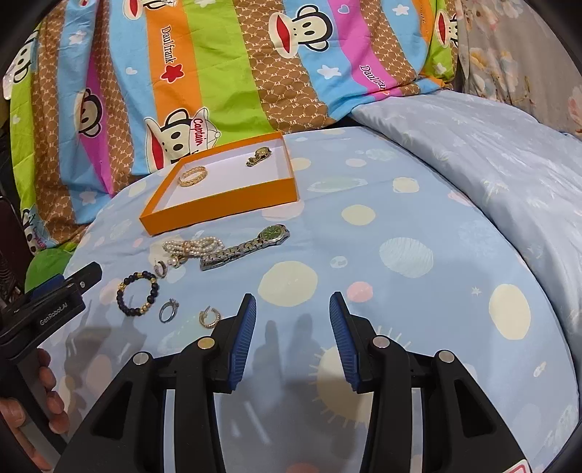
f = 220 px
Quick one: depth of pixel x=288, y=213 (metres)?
0.249
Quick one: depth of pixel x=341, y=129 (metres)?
0.440
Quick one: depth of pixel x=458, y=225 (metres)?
0.192
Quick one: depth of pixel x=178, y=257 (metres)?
0.226
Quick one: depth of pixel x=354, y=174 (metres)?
0.289
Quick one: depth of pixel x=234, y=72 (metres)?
0.457
